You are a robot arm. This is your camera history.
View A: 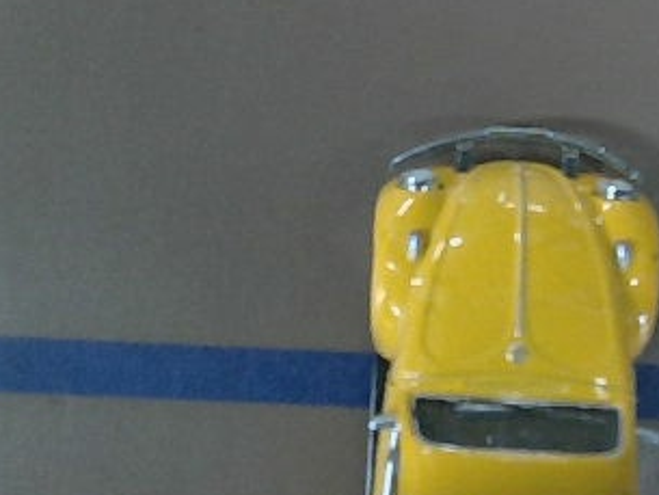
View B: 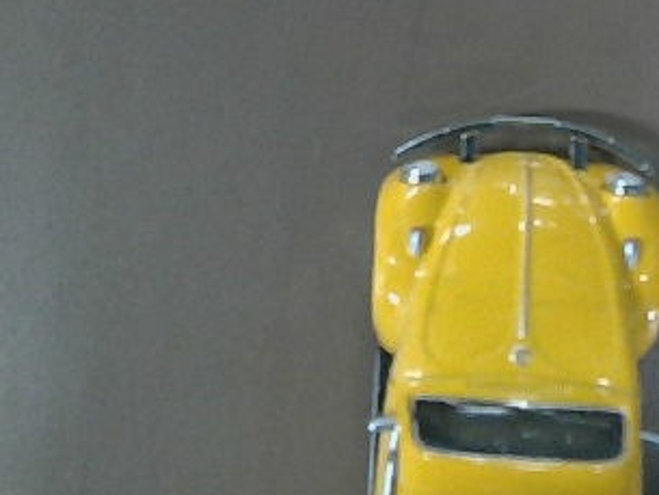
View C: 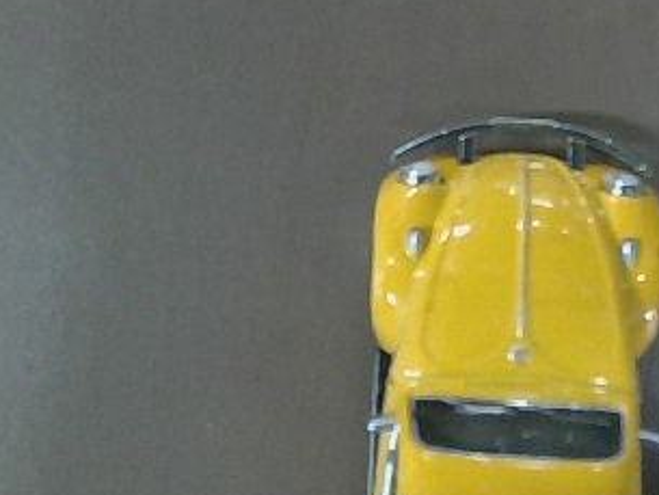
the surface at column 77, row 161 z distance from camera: 189 mm
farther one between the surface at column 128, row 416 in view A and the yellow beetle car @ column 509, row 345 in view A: the surface at column 128, row 416 in view A
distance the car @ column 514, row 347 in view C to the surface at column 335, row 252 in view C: 51 mm
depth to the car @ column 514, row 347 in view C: 143 mm
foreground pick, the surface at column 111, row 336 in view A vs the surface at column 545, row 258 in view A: the surface at column 545, row 258 in view A
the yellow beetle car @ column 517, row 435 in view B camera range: 139 mm
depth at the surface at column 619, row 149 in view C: 173 mm
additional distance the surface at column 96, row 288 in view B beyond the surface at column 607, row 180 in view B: 35 mm
